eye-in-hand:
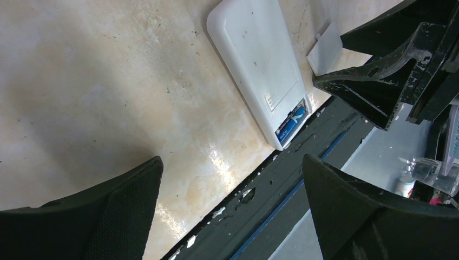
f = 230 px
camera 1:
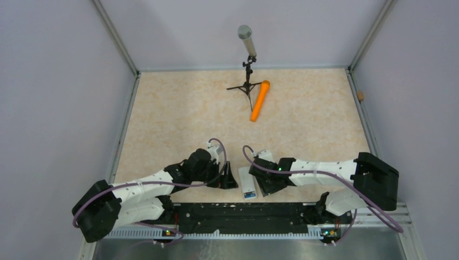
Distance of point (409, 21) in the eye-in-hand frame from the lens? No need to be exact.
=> 19 cm
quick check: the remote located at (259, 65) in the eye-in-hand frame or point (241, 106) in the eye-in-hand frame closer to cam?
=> the remote located at (259, 65) in the eye-in-hand frame
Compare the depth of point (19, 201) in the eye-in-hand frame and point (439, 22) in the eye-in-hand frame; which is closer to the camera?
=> point (19, 201) in the eye-in-hand frame
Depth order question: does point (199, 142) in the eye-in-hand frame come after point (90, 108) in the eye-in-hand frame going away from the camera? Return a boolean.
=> true
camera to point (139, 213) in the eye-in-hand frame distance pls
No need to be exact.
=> 11 cm
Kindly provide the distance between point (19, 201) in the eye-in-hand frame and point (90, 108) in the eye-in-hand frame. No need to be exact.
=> 5 cm
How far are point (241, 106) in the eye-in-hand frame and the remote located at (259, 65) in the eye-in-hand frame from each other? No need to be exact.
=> 4 cm
